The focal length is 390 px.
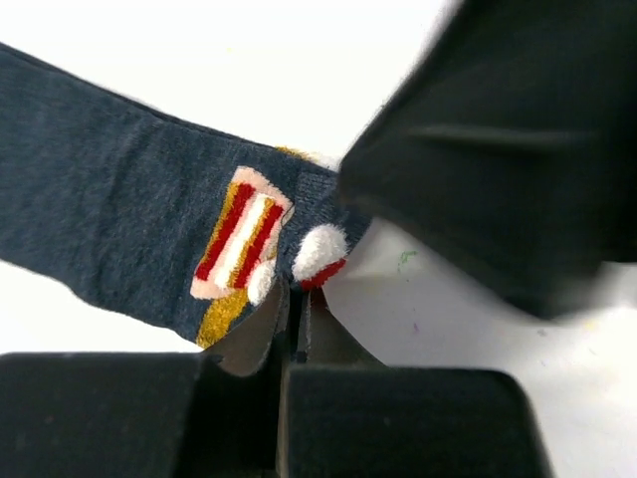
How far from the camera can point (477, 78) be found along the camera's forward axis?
7.5 cm

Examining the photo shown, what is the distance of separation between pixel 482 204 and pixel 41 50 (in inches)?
7.04

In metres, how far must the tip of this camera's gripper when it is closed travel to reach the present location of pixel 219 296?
0.034

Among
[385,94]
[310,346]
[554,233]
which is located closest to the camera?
[554,233]

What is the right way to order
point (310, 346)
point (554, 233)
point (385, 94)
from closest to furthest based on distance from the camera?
point (554, 233), point (310, 346), point (385, 94)

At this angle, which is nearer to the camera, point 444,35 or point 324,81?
point 444,35

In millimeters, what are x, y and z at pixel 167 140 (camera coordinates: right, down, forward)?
(-59, -40, 155)

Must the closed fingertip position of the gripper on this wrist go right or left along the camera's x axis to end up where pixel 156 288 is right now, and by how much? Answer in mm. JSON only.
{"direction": "left", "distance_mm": 59}

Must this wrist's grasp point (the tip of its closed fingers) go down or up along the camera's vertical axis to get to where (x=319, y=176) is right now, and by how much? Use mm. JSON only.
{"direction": "up", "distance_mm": 43}

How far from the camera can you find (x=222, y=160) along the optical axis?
0.504ft

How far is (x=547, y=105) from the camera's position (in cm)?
6.3

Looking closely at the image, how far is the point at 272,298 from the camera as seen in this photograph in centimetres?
12.0

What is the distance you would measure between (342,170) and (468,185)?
42 millimetres

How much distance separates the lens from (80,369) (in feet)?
0.110

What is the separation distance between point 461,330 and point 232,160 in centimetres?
11.5

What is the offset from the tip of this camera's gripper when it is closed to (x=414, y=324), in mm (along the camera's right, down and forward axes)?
(46, 16, 11)

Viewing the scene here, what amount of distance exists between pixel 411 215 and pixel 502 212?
23 mm

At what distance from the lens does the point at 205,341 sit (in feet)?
0.521

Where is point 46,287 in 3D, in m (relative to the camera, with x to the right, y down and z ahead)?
(-0.116, 0.020, 0.165)

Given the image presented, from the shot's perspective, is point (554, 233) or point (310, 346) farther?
point (310, 346)

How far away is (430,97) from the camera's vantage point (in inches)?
3.34

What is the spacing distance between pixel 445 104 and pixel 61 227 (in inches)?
6.12

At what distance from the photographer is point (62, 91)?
0.156 metres

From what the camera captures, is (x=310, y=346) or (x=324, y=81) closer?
(x=310, y=346)

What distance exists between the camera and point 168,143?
0.155 m

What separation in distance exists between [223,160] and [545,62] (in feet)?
0.383

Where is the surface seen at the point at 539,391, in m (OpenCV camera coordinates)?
(0.093, 0.063, 0.161)
